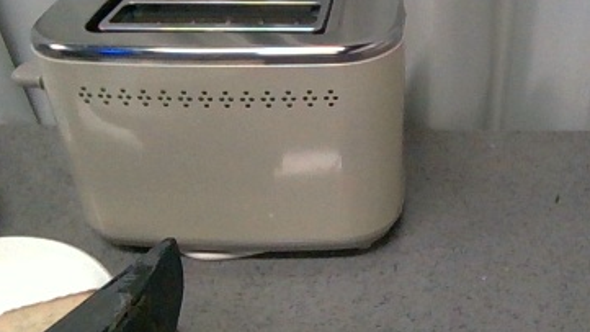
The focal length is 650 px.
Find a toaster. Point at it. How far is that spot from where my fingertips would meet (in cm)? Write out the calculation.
Where the fingertips would meet: pixel (434, 257), depth ≈ 10.0 cm
Toaster: pixel (227, 98), depth ≈ 41.3 cm
Ahead = object depth − fingertip depth = 41.3 − 10.0 = 31.3 cm
Right of the fingertips ≈ -10.6 cm
Down from the fingertips ≈ -3.0 cm
Distance = √(ahead² + right² + down²) = √(31.3² + (-10.6)² + (-3.0)²) = 33.2 cm
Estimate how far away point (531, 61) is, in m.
0.654
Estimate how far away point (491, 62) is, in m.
0.668
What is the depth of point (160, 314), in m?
0.090
